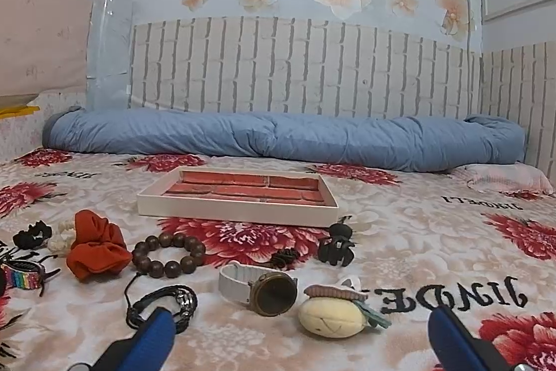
1. If columns are counted from the image's right edge, is the watch at (267, 291)'s column number minus the orange scrunchie at (98, 250)'s positive or negative?
negative
2. If this photo were rotated 90 degrees clockwise, would the watch at (267, 291) be above or below the orange scrunchie at (98, 250)?
below
